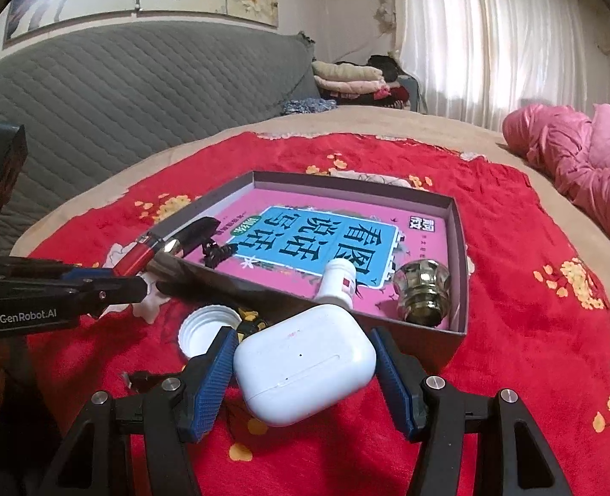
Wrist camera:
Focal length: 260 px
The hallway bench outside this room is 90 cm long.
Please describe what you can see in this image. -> A gripper holds a white earbud case over a red patterned bedspread, where a shallow box with a pink and blue printed inside holds a small white bottle and a metallic object, with a grey quilted backrest and pale curtains behind.
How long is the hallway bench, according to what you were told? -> 90 cm
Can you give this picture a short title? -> Gripping a case above a red bedspread
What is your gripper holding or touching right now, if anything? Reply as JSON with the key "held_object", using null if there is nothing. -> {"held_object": "white earbud case"}
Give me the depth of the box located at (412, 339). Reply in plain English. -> It's about 13.9 cm away.
